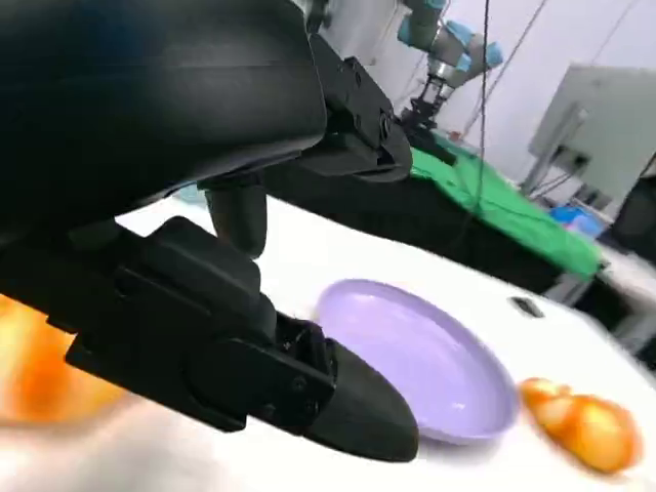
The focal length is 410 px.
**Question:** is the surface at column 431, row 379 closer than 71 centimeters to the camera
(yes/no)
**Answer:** Yes.

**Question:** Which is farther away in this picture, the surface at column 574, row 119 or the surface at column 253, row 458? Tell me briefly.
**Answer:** The surface at column 574, row 119 is deeper.

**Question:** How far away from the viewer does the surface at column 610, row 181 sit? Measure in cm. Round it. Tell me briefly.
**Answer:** Close to 121 centimeters.

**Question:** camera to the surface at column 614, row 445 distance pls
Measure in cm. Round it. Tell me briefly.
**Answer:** Close to 34 centimeters.

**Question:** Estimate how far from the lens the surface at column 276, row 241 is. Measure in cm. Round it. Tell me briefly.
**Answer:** Around 50 centimeters.

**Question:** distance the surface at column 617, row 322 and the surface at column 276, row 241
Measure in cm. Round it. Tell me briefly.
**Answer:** Best guess: 118 centimeters.

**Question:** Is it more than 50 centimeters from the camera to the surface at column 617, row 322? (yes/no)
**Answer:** Yes.

